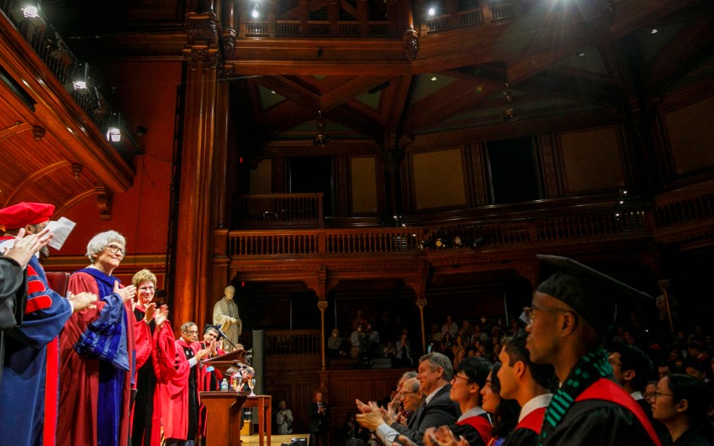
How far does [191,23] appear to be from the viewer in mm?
11452

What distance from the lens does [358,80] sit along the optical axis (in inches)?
497

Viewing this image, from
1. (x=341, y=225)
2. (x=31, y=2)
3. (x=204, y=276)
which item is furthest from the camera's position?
(x=341, y=225)

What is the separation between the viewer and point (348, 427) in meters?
11.2

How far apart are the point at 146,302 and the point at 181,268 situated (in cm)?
632

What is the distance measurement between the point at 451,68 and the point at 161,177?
22.3ft

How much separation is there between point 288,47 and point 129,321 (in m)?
9.43

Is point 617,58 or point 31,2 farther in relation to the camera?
point 617,58

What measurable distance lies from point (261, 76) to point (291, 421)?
304 inches

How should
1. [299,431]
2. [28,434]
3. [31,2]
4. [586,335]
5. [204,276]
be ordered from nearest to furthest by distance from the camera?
[586,335] → [28,434] → [31,2] → [204,276] → [299,431]

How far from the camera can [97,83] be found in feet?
38.0

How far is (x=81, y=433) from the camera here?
3107 mm

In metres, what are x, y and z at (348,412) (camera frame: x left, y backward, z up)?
(0.19, -11.64, -4.02)

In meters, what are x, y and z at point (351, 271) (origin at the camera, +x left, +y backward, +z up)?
(0.13, -12.21, -1.07)

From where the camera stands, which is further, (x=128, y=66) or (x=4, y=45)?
(x=128, y=66)

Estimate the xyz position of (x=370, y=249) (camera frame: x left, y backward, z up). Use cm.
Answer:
(-29, -1244, -60)

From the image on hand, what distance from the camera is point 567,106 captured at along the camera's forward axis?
15.0 m

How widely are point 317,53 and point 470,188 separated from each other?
575cm

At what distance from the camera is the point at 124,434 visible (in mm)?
3420

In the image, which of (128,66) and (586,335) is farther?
(128,66)

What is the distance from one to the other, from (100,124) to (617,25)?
10459 millimetres

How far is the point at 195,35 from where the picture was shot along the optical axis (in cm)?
1147

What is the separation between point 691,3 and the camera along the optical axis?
36.9 ft
